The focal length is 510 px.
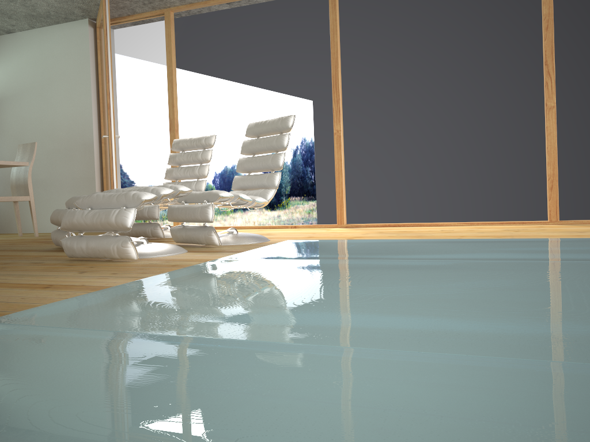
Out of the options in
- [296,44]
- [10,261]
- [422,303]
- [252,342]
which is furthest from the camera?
[296,44]

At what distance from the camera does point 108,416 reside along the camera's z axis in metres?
0.80

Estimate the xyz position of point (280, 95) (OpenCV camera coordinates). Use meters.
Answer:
(-0.14, -1.13, 5.21)

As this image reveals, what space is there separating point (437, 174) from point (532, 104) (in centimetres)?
99

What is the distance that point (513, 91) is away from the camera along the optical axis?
4466 mm

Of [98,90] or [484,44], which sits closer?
[484,44]

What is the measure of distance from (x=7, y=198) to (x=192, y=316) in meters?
4.58

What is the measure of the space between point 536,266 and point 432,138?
107 inches

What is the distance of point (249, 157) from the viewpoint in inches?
163

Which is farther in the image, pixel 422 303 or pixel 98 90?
pixel 98 90

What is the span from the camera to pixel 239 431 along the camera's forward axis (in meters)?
0.73

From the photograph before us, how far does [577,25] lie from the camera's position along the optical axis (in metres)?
4.28

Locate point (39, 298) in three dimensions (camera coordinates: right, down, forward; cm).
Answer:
(-92, 33, 184)

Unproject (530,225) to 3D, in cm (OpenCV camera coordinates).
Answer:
(201, 17, 436)

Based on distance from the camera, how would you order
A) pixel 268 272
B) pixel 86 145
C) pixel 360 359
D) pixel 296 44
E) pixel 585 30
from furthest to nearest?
pixel 86 145, pixel 296 44, pixel 585 30, pixel 268 272, pixel 360 359

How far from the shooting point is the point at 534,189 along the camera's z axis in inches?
174

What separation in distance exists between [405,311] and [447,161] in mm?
3491

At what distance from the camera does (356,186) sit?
4.97 meters

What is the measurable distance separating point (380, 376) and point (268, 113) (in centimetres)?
454

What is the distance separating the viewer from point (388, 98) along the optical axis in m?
4.84

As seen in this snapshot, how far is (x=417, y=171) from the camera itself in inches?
188

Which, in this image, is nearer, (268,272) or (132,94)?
(268,272)

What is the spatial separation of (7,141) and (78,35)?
1633mm
